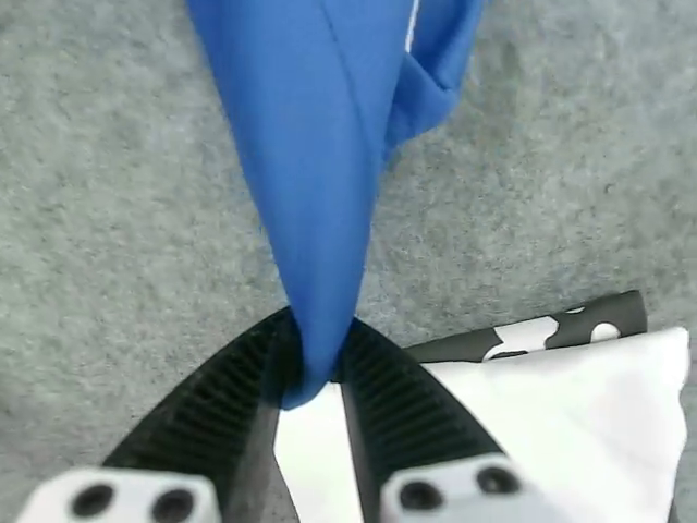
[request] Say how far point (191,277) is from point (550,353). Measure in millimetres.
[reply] 138 mm
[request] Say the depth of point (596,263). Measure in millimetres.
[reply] 188 mm
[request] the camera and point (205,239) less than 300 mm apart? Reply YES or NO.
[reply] YES
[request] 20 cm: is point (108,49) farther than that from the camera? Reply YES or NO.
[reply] NO
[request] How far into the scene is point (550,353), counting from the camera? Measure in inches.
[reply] 7.1 in
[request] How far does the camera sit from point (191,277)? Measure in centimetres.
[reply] 19.3 cm
